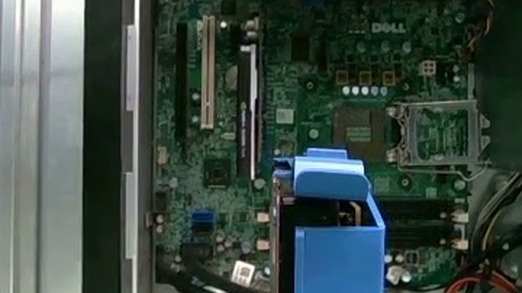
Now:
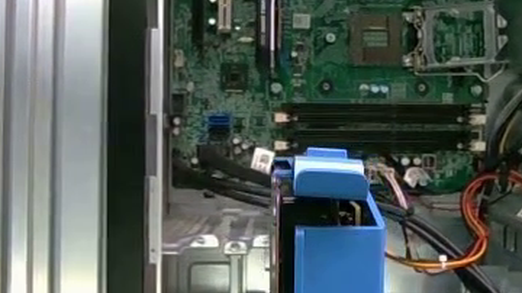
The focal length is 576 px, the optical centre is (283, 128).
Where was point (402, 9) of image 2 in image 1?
[385, 104]
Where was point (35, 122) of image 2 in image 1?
[19, 214]
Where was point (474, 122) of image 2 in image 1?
[457, 220]
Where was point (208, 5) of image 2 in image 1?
[191, 101]
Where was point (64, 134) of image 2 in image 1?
[48, 226]
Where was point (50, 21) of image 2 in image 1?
[33, 112]
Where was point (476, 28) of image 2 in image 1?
[460, 122]
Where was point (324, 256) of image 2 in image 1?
moved
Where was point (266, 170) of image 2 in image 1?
[246, 283]
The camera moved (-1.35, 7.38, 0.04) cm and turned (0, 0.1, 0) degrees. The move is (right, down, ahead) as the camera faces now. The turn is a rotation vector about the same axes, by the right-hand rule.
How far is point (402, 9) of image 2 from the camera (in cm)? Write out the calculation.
Same point in image 1: (385, 104)
Lens distortion: small
Corrected for the turn = (385, 104) rotated by (0, -0.1, 0) degrees = (384, 104)
Shift in y = 104 − 9 = 95 px
Pixels from centre = 104 − 128 = -24 px
Depth = (focal length × move down − pixels from centre × move ahead) / shift = (576 × 7.38 − (-24) × 0.04) / 95 = (4250.88 − (-0.96)) / 95 = 4251.84 / 95 = 44.8 cm
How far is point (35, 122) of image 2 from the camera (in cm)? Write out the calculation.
Same point in image 1: (19, 214)
Lens distortion: small
Corrected for the turn = (19, 214) rotated by (0, -0.1, 0) degrees = (18, 214)
Shift in y = 214 − 122 = 92 px
Pixels from centre = 214 − 128 = 86 px
Depth = (focal length × move down − pixels from centre × move ahead) / shift = (576 × 7.38 − 86 × 0.04) / 92 = (4250.88 − 3.44) / 92 = 4247.44 / 92 = 46.2 cm
